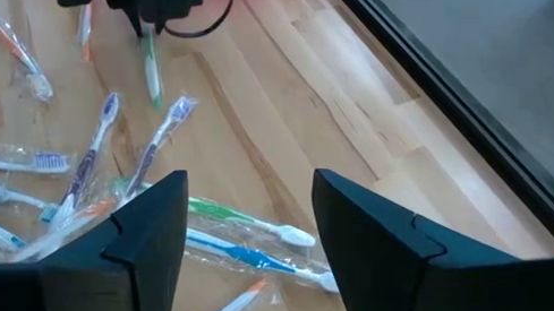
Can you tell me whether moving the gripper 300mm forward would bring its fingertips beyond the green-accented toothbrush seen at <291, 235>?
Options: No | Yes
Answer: Yes
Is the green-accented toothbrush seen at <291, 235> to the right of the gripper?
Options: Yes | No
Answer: Yes
